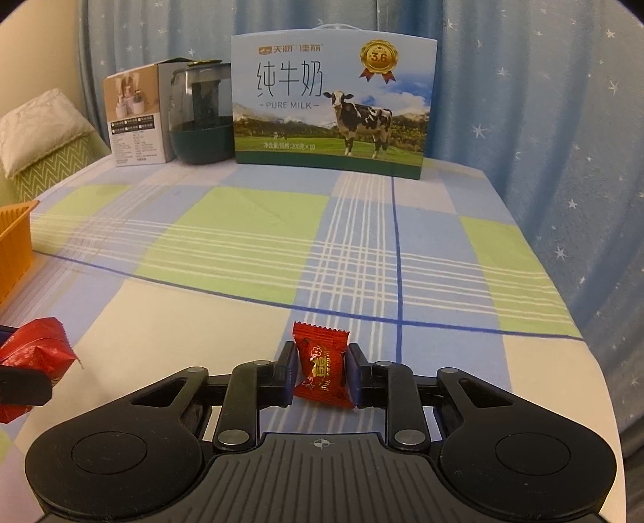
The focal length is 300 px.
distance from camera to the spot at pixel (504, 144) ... 17.6 in
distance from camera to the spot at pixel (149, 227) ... 10.9 in
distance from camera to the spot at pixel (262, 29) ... 20.5 in
